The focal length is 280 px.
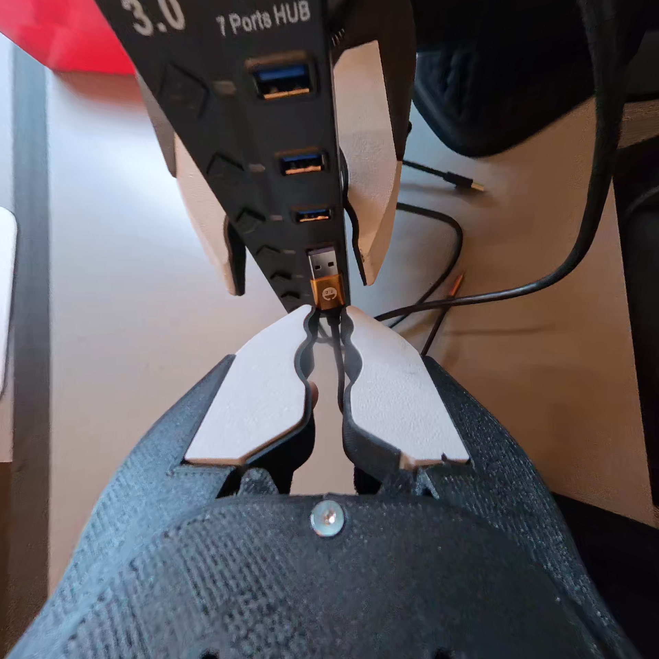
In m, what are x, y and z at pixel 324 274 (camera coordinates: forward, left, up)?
(0.123, 0.002, 0.024)

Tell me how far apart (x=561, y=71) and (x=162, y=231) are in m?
0.393

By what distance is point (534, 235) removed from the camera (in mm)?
248

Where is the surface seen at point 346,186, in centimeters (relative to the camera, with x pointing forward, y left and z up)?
(12.1, -0.8, 6.3)

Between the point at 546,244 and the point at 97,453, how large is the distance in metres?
0.479

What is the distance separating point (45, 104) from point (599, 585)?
0.695 meters

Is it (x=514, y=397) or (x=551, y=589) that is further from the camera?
(x=514, y=397)

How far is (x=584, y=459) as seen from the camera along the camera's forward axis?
0.765 ft

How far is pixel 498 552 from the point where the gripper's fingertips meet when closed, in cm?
11.2

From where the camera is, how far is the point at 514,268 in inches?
9.78

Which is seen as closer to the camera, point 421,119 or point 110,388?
point 421,119

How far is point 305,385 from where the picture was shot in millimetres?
83

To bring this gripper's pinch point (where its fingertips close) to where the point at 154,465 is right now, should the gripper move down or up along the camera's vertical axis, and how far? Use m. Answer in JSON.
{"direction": "down", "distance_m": 0.040}

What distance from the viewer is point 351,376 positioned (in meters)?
0.104

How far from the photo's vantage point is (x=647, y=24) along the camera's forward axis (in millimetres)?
219

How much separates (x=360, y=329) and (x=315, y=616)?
0.267ft

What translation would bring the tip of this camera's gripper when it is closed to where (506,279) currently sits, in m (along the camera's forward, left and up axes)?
(0.104, -0.159, 0.036)

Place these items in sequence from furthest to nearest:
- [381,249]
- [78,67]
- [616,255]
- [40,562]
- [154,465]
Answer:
[78,67], [40,562], [616,255], [381,249], [154,465]

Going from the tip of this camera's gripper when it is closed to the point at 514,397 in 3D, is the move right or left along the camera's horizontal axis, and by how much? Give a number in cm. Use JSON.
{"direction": "right", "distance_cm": 16.3}

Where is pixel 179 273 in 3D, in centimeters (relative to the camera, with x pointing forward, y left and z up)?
(28.6, 15.5, 5.8)

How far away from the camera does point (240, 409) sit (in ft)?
0.246

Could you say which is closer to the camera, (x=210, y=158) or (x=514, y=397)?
(x=210, y=158)

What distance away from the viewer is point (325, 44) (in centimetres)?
5.8

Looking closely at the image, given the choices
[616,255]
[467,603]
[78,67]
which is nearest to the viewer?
[467,603]

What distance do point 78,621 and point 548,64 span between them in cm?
39.7

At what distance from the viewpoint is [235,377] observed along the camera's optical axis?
0.086 meters

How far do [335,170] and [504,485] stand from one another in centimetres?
9.5
